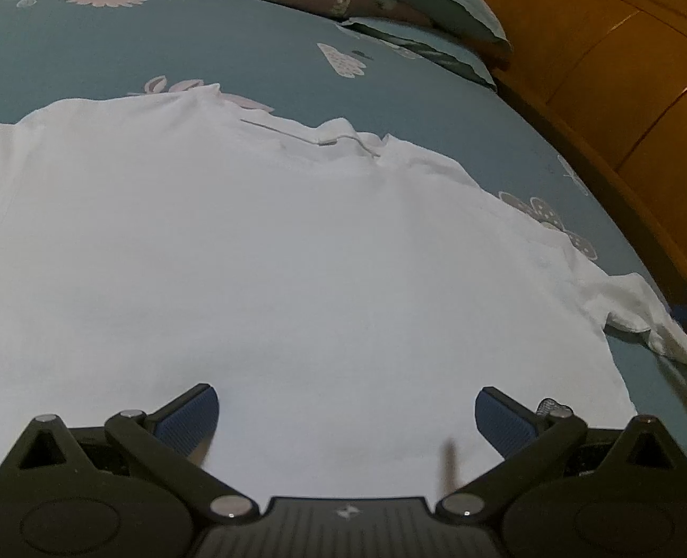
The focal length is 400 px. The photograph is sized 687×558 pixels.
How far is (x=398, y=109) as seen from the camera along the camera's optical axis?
17.44 inches

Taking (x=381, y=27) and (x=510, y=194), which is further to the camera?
(x=381, y=27)

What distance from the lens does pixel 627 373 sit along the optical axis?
280 millimetres

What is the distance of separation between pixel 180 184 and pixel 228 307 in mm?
86

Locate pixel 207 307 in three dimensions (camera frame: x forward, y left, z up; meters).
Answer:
(0.166, 0.060, -0.012)

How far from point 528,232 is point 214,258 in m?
0.295

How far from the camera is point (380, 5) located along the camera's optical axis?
751 millimetres

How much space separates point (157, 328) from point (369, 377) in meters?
0.097

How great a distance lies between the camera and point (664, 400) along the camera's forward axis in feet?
0.944

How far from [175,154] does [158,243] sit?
0.077 metres

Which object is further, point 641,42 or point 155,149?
point 641,42

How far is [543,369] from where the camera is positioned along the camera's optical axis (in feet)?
0.771

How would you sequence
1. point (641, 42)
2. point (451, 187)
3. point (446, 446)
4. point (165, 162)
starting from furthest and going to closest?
point (641, 42), point (451, 187), point (165, 162), point (446, 446)

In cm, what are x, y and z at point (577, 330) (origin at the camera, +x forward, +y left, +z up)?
(27.9, -19.0, -4.0)

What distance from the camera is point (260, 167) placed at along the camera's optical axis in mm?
247

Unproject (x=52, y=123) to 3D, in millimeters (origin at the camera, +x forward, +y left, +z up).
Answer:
(193, 192, 105)

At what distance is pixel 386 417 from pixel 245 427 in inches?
2.50

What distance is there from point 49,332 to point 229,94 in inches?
10.15

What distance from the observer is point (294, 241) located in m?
0.215

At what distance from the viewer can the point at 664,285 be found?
513mm

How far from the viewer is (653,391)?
0.286 meters

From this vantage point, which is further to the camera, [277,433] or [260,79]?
[260,79]

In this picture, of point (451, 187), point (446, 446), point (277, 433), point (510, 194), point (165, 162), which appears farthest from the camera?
point (510, 194)
